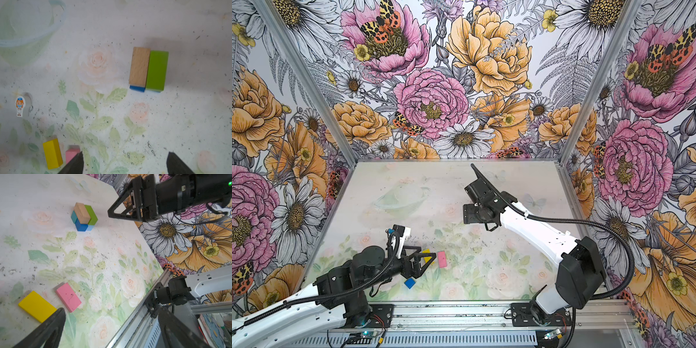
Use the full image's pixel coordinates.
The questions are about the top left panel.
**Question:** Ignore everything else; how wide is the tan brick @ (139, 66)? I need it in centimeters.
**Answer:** 2.9

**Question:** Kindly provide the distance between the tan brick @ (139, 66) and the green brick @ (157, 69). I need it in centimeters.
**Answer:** 3.0

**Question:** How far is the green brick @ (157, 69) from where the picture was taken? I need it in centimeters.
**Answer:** 18.0

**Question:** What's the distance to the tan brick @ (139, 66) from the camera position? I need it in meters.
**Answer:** 0.184

